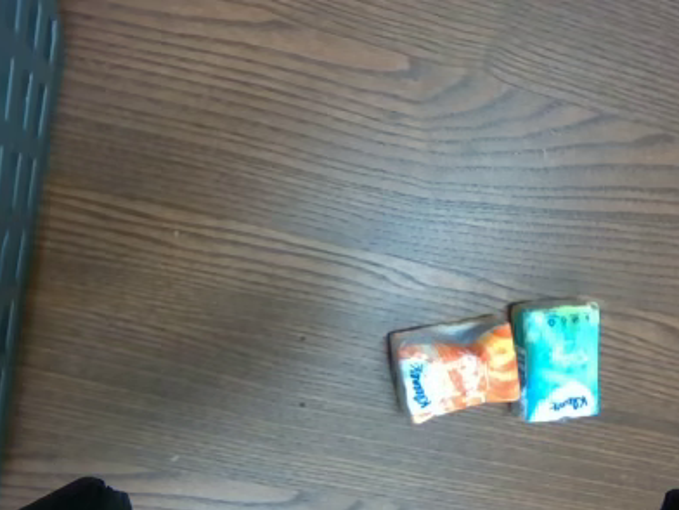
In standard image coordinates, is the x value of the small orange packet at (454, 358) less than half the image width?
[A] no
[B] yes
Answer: A
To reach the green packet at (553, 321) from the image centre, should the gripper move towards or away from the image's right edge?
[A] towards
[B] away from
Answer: A
